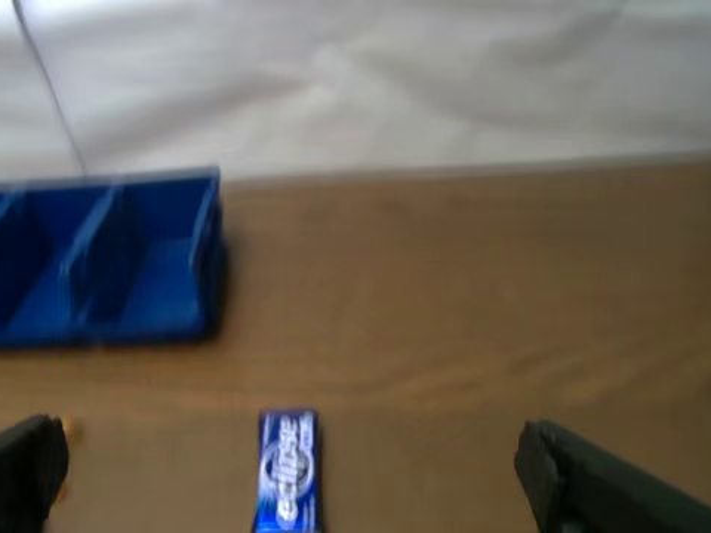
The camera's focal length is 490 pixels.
Distance the end effector must still advance to come level with the tray at column 86, row 261 in cm? Reply in plain English.
Around 22.3 cm forward.
Would the gripper have to move left or right to meet the tray at column 86, row 261? Reply in plain English.
Going by the photo, left.
